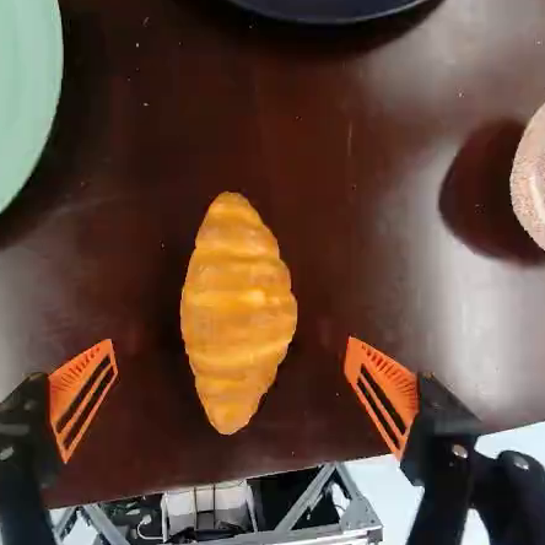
Along the camera axes (x right, y down, z forward), how far is the croissant from the camera in each direction? Give signed values in centimetres.

(0.4, 0.7, 15.0)

